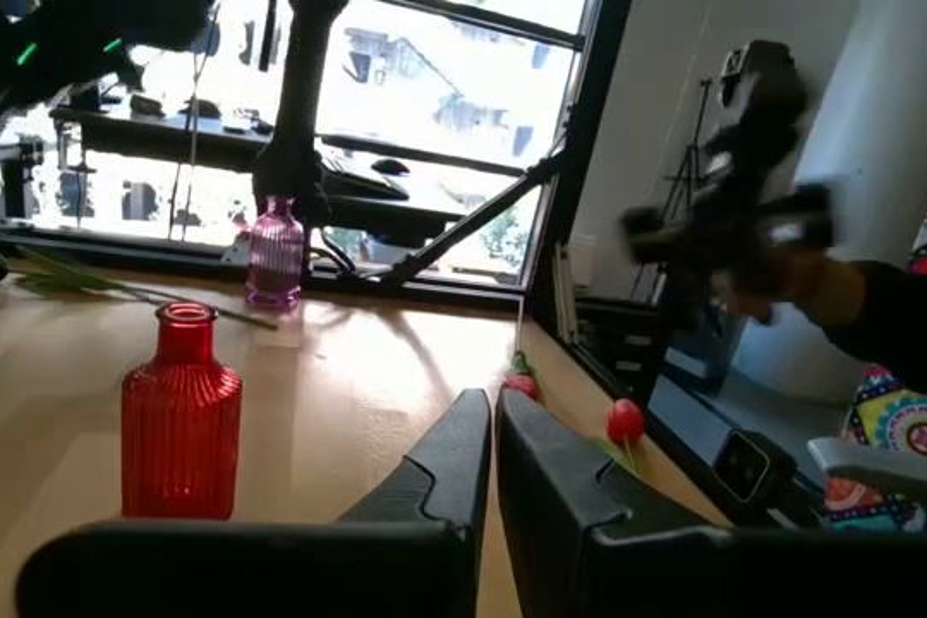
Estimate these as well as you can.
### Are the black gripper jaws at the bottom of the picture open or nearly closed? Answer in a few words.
Nearly closed

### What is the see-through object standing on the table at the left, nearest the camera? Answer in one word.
Vase

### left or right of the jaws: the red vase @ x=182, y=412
Left.

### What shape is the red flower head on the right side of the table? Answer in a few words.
Rounded, like an egg

